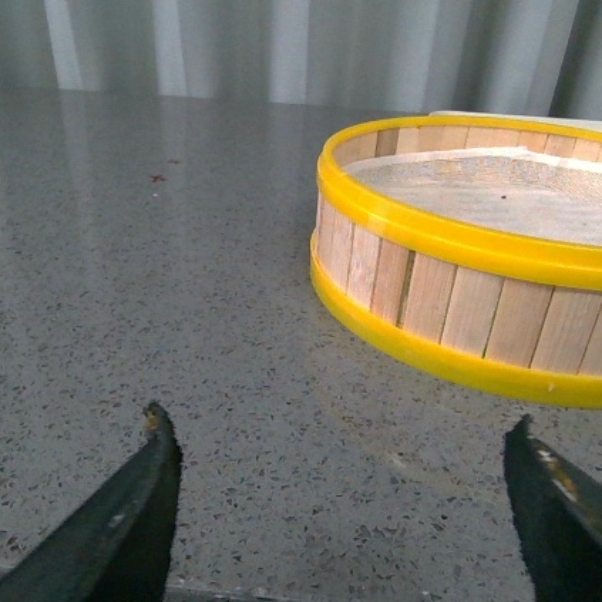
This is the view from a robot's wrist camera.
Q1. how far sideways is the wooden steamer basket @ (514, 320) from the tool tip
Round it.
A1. Right: 8 centimeters.

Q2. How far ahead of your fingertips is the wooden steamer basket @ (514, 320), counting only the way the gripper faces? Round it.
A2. 11 centimeters.

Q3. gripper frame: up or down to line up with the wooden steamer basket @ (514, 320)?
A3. Down.

